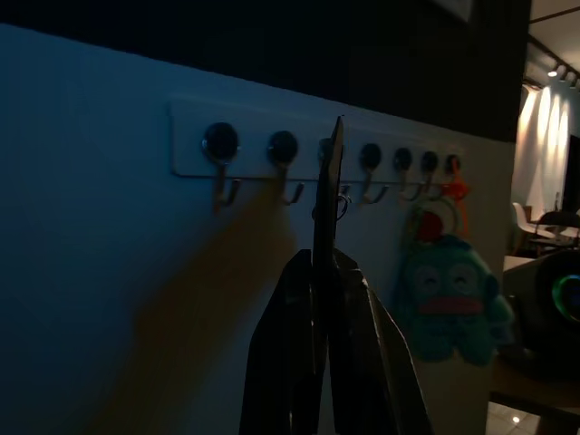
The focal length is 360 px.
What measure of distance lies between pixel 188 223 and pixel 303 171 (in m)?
0.082

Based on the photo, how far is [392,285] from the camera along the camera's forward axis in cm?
32.3

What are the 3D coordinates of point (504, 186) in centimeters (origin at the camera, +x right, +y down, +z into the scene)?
(26.5, -4.1, 45.2)

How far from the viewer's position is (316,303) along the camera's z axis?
83 mm

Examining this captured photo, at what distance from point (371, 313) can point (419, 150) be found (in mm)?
273

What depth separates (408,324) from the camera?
0.312 m

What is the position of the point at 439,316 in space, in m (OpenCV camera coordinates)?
(0.121, 0.080, 0.298)

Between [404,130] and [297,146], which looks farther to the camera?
[404,130]

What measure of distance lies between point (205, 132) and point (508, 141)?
41.6 cm

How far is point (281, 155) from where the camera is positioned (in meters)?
0.217

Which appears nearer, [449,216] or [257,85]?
[257,85]

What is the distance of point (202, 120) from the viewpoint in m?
0.187

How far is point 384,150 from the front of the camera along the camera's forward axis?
28.8 centimetres

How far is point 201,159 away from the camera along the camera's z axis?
188mm

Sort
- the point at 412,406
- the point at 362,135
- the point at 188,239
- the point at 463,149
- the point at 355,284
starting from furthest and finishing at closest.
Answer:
the point at 463,149 > the point at 362,135 > the point at 188,239 > the point at 355,284 > the point at 412,406

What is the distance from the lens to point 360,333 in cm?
7.3

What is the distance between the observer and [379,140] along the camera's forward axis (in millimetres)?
283

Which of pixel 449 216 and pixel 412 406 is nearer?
pixel 412 406

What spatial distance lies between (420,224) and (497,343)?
11.2cm

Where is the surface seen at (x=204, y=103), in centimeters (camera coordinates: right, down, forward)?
(-4.5, -5.9, 18.7)

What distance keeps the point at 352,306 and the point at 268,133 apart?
0.502 ft

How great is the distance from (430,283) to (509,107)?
0.937 ft

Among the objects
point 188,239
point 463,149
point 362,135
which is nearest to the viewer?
point 188,239
